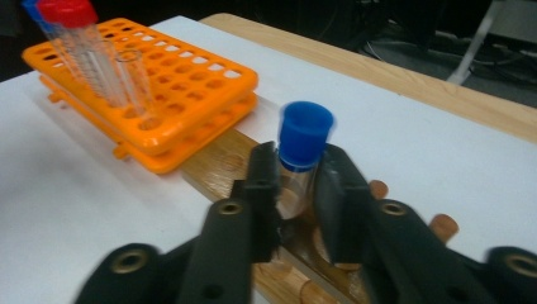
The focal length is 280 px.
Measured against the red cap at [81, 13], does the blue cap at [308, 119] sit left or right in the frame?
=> Right
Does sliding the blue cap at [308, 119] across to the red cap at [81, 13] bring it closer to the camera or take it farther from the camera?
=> Farther
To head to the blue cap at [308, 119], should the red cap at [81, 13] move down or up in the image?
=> Down
